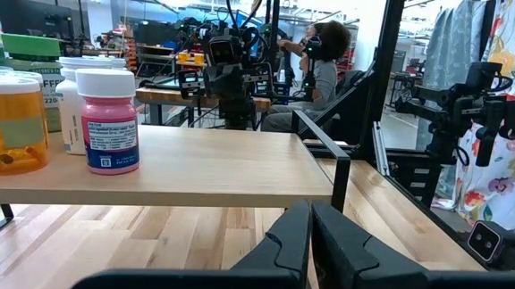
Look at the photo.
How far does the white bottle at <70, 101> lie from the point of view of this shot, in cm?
Roughly 23.9 cm.

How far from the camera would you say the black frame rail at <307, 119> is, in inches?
Roughly 13.8 in.

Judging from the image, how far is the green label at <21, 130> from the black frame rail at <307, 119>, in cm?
Roughly 26.2 cm.

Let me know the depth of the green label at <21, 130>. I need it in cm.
Roughly 21.2 cm.

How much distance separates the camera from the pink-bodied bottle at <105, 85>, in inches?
Roughly 8.1 in.

